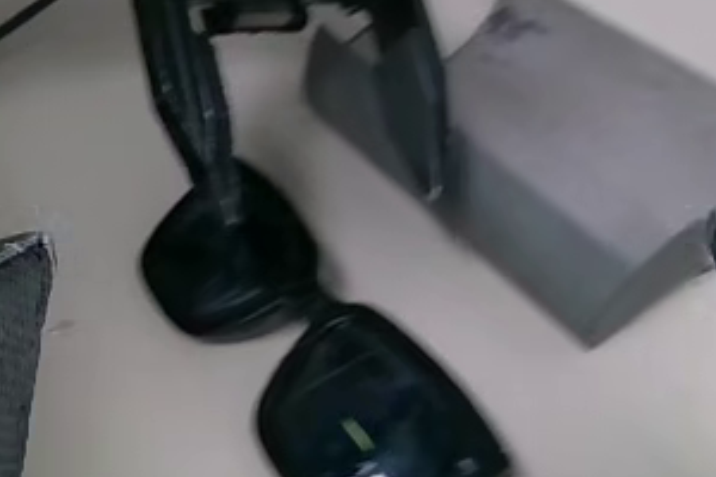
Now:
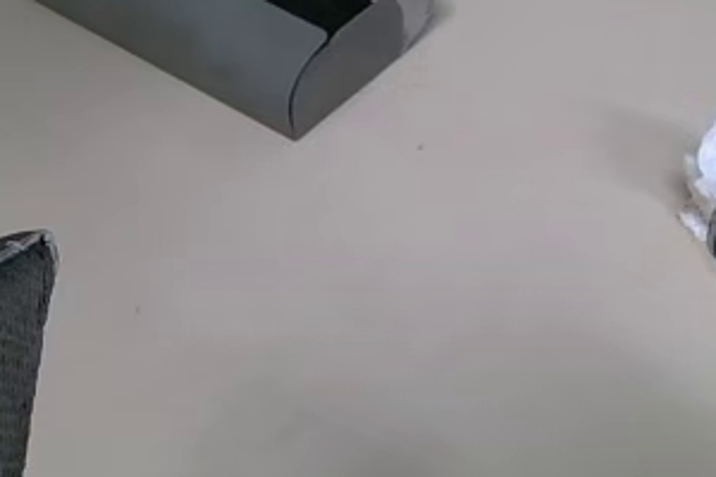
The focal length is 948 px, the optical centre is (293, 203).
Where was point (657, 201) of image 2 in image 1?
out of view
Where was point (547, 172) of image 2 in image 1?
out of view
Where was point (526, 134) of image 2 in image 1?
out of view
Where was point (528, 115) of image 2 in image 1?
out of view
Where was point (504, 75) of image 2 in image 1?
out of view
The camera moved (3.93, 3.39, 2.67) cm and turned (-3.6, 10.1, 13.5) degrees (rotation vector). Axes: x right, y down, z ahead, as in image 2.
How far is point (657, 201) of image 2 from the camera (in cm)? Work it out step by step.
Match in image 1: out of view, so can't triangulate
Depth by eye ≈ 25.1 cm
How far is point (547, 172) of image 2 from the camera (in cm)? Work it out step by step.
Match in image 1: out of view, so can't triangulate
Depth by eye ≈ 26.1 cm
